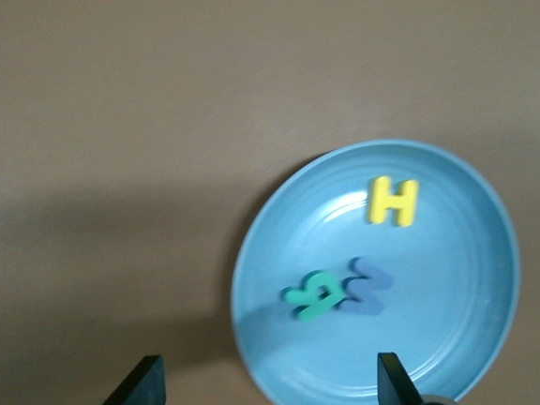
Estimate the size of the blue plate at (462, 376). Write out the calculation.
Physical size: about 19.7 cm
Edge pixels: (238, 348), (510, 221)
Apparent size = sqrt((510 - 238)^2 + (348 - 221)^2) = 300 px
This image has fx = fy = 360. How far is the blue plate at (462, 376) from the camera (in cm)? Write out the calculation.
Depth = focal length * physical size / apparent size = 360 * 19.7 / 300 = 23.6 cm
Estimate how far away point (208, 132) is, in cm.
22.4
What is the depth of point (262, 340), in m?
0.23
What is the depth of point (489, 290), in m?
0.26
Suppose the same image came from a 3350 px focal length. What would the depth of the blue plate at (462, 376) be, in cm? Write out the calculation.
Depth = focal length * physical size / apparent size = 3350 * 19.7 / 300 = 220.0 cm
